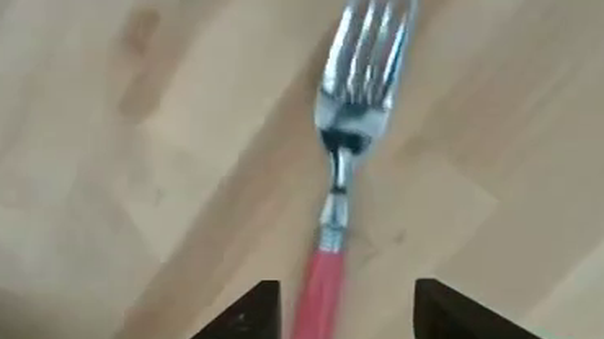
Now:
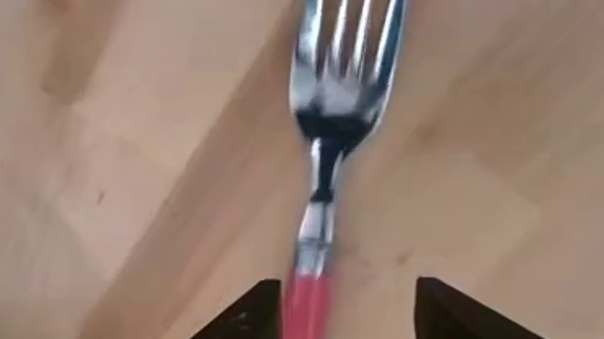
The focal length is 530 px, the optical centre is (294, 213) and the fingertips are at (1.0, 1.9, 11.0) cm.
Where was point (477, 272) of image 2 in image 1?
[454, 247]
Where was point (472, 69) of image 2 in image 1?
[450, 94]
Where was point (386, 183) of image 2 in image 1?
[386, 181]
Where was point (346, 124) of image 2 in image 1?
[357, 137]
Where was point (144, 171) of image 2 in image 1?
[196, 174]
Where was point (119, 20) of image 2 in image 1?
[186, 58]
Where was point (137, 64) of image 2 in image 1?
[197, 91]
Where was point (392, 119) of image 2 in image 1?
[391, 132]
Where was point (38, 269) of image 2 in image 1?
[101, 258]
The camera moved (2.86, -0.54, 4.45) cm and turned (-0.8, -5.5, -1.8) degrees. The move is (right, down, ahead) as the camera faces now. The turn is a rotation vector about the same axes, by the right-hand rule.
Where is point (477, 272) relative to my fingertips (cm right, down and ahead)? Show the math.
Same point in image 1: (454, 247)
Lens distortion: small
Corrected for the turn = (454, 247) rotated by (0.8, 5.5, 1.8) degrees = (510, 247)
Shift in x = 510 − 477 = 33 px
Pixels from centre = 510 − 294 = 216 px
Depth = (focal length × move right − pixels from centre × move ahead) / shift = (530 × 2.86 − 216 × 4.45) / 33 = (1515.8 − 961.2) / 33 = 554.6 / 33 = 16.8 cm
Right of the camera = (x − centre x) × depth / focal length = (477 − 294) × 16.8 / 530 = 5.8 cm
Down from the camera = (y − centre y) × depth / focal length = (272 − 213) × 16.8 / 530 = 1.9 cm
Offset = (right, down, depth) − fingertips = (5.8, 1.9, 16.8) − (1.0, 1.9, 11.0) = (4.8, 0.0, 5.8) cm
Is that point where the fingertips would close? no
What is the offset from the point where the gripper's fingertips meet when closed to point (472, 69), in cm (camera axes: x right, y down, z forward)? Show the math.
Same point in image 1: (450, 94)
Lens distortion: small
Corrected for the turn = (450, 94) rotated by (0.8, 5.5, 1.8) degrees = (512, 88)
Shift in x = 512 − 472 = 40 px
Pixels from centre = 512 − 294 = 218 px
Depth = (focal length × move right − pixels from centre × move ahead) / shift = (530 × 2.86 − 218 × 4.45) / 40 = (1515.8 − 970.1) / 40 = 545.7 / 40 = 13.6 cm
Right of the camera = (x − centre x) × depth / focal length = (472 − 294) × 13.6 / 530 = 4.6 cm
Down from the camera = (y − centre y) × depth / focal length = (69 − 213) × 13.6 / 530 = -3.7 cm
Offset = (right, down, depth) − fingertips = (4.6, -3.7, 13.6) − (1.0, 1.9, 11.0) = (3.6, -5.6, 2.6) cm
Is that point where the fingertips would close? no
